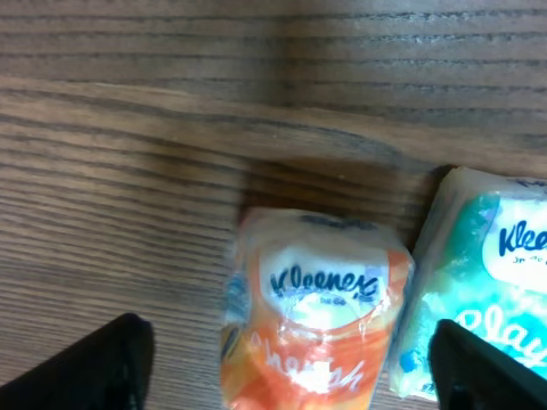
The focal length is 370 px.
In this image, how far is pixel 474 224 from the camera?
0.096 metres

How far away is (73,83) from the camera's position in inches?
4.76

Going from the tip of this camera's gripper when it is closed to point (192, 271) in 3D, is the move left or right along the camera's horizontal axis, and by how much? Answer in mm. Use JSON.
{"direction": "left", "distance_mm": 34}

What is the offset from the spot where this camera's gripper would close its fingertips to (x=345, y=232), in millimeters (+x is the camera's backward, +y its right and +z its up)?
(-16, 19, 26)

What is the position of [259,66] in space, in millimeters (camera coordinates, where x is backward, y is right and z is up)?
(-111, -4, 42)

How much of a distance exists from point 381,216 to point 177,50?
84mm

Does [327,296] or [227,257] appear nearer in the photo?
[327,296]

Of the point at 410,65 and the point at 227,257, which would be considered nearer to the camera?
the point at 410,65

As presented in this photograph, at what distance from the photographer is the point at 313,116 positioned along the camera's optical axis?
0.115 meters

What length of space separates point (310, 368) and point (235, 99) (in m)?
0.087

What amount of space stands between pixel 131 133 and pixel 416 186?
95 mm

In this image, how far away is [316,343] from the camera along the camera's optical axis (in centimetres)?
11.1

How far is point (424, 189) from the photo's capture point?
11.9 cm

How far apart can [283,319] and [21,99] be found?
11.2 cm

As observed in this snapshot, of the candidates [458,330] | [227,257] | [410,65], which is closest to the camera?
[458,330]

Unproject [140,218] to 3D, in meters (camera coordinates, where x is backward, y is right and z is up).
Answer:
(-0.136, -0.048, -0.005)

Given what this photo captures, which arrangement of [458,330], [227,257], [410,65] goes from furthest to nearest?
[227,257], [410,65], [458,330]

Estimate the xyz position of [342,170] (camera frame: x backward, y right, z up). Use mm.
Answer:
(-120, 22, 11)

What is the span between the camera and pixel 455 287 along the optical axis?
4.01 inches

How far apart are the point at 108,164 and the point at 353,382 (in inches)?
4.30

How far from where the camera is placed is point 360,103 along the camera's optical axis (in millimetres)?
111

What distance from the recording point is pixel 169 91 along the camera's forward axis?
118 mm

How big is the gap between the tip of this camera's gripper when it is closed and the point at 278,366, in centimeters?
2.6

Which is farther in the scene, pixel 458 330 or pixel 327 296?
pixel 327 296

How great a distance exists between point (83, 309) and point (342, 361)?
11.0 cm

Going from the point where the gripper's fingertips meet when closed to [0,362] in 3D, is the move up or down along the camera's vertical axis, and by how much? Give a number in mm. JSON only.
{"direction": "down", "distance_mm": 39}

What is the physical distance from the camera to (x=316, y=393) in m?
0.116
